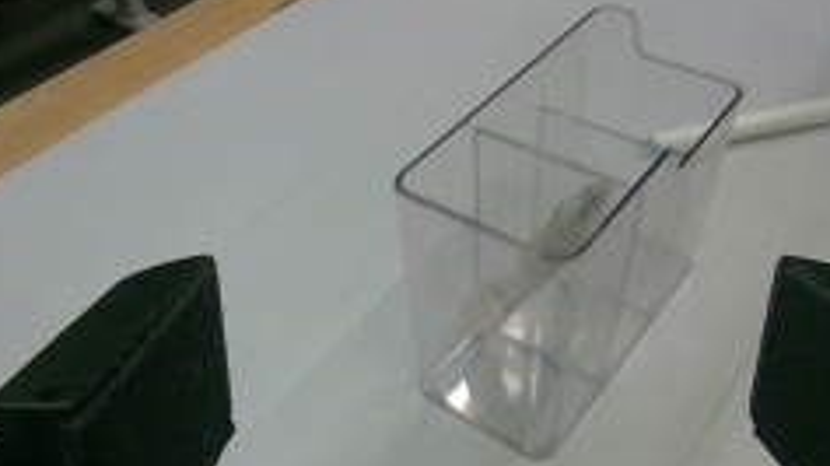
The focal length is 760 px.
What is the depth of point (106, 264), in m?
0.359
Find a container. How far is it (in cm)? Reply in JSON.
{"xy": [565, 254], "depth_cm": 20.1}
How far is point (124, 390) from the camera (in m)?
0.076
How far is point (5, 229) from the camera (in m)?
0.379
